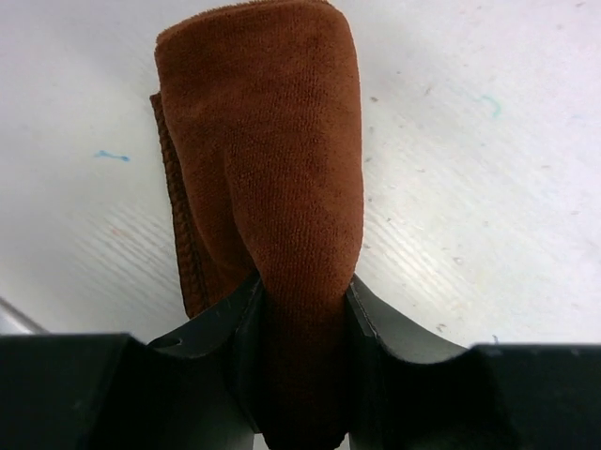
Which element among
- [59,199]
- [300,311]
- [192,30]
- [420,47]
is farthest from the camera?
[420,47]

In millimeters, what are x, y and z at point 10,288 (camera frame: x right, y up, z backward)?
(-138, -27, -169)

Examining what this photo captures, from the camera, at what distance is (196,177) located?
0.151 metres

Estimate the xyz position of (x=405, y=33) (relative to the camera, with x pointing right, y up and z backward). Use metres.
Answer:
(0.051, 0.105, -0.194)

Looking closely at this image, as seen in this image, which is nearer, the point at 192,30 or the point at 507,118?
the point at 192,30

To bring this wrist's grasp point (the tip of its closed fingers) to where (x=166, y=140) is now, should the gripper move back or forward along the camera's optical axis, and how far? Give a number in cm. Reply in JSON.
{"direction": "forward", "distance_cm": 2.4}

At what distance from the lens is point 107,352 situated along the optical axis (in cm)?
3.8

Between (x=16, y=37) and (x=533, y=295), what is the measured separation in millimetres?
289

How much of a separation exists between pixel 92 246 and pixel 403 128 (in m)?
0.164

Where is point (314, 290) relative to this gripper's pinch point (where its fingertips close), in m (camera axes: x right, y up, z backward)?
(0.003, -0.001, 0.032)

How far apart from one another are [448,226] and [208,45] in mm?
141

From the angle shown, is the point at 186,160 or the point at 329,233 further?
the point at 186,160

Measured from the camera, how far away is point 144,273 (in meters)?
0.175

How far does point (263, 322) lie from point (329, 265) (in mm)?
28

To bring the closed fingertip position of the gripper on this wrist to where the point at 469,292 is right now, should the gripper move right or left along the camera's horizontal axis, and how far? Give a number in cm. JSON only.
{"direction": "right", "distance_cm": 8.5}

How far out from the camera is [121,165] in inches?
6.93

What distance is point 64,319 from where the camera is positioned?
0.561 ft

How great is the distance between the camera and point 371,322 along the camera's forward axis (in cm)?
9.2

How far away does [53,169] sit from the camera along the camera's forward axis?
173 millimetres

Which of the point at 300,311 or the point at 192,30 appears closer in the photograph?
the point at 300,311

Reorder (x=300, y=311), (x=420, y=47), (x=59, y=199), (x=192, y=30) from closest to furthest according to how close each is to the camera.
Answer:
(x=300, y=311)
(x=192, y=30)
(x=59, y=199)
(x=420, y=47)

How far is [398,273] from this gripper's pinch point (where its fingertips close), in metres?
0.061

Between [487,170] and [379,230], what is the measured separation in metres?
0.068

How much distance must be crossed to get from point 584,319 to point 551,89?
0.417ft

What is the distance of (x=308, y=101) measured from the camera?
5.47 inches

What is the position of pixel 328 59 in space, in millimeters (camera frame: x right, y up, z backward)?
(8, 69, -147)

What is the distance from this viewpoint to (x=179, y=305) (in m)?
0.176
